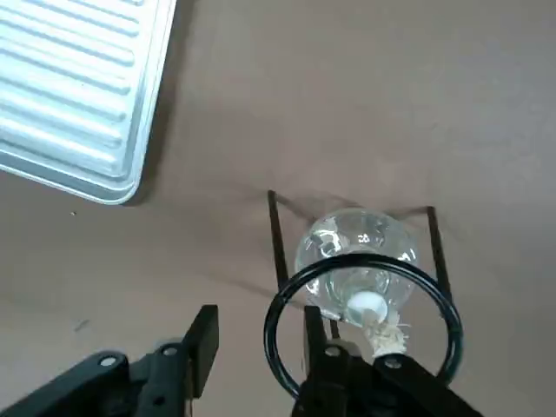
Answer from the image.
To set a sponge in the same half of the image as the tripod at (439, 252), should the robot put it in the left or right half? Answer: Right.
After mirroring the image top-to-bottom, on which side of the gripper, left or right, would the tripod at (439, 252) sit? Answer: Right.
